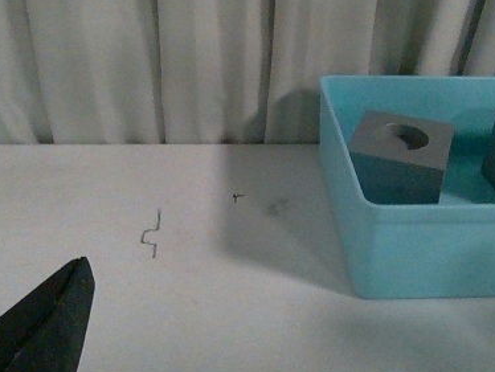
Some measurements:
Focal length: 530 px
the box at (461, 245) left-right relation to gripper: right
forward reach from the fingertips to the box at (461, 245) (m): 0.231
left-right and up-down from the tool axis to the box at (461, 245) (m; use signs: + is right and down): [0.152, 0.189]
